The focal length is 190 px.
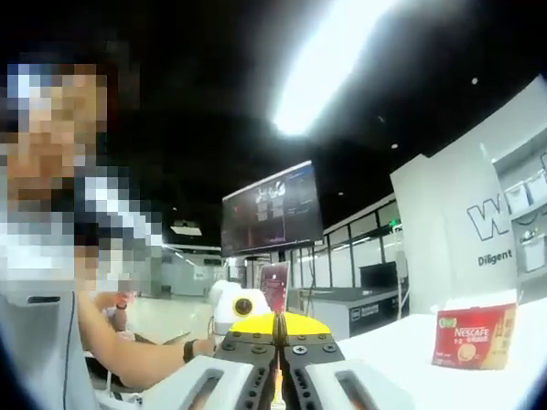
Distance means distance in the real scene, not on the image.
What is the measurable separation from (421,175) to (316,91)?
1.949 m

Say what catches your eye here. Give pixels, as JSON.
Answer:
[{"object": "red Nescafe box", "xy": [470, 336]}]

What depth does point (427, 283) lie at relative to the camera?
1.797 meters

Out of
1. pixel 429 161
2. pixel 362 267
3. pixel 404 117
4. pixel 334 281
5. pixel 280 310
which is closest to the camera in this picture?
pixel 280 310

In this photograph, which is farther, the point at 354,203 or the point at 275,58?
the point at 354,203

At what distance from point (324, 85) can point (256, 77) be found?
24.23 inches

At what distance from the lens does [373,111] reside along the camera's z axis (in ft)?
5.782

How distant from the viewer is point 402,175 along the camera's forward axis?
251.8 cm

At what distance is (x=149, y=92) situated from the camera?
1.473m

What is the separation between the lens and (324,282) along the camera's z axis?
508.5cm

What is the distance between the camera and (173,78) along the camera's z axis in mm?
1393

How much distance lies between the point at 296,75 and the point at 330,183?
2.106 m

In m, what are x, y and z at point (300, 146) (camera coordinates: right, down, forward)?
(0.337, -0.750, 2.378)

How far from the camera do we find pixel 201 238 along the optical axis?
17.719 ft

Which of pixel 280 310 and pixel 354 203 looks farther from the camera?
pixel 354 203

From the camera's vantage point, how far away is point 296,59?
132.5cm

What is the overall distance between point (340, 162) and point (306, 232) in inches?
86.93

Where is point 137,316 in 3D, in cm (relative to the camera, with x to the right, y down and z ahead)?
(-272.5, 211.1, 264.2)
